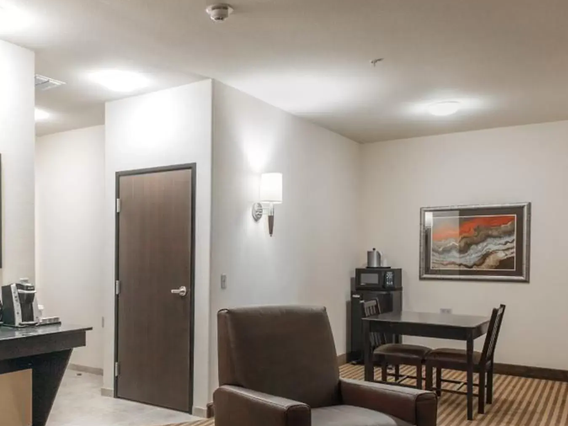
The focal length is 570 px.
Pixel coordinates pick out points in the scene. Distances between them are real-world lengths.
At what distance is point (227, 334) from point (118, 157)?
8.54ft

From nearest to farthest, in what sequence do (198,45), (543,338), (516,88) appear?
(198,45)
(516,88)
(543,338)

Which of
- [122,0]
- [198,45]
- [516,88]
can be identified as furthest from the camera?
[516,88]

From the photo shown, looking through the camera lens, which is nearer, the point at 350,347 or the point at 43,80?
the point at 43,80

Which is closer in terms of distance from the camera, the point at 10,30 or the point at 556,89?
the point at 10,30

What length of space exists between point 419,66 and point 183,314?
8.35 feet

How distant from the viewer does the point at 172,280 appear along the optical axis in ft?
14.9

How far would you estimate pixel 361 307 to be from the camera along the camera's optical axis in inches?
265

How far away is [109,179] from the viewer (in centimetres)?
496

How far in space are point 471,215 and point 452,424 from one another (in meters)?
2.93

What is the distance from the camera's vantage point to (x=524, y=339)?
6.46 m

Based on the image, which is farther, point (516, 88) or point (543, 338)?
point (543, 338)

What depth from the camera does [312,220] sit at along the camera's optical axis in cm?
610

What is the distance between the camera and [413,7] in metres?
3.41

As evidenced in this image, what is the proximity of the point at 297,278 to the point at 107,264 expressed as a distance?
1890mm

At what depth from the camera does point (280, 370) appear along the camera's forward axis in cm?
293

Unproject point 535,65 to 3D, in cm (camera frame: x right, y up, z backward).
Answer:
(173, 102, -456)

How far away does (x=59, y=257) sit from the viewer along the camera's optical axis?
5917 millimetres

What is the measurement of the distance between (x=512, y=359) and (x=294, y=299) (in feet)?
8.41

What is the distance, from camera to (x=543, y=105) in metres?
5.81

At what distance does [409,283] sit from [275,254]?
7.63ft

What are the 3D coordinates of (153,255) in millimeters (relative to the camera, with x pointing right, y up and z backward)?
(-1111, -357, -4655)

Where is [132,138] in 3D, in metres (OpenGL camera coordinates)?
(-1.34, 0.65, -4.87)
